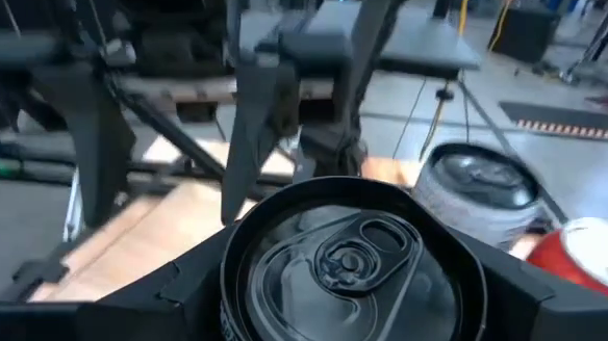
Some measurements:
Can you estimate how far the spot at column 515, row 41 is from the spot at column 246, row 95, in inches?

Estimated: 177.0 inches.

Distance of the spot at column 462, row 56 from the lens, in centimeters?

Depth: 82.3 centimeters.

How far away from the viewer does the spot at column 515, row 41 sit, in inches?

Roughly 146.1 inches.

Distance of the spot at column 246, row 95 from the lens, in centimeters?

Looks like 17.0 centimeters.

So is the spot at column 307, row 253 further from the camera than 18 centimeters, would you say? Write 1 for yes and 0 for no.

0

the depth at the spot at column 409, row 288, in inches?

3.1 inches, roughly.

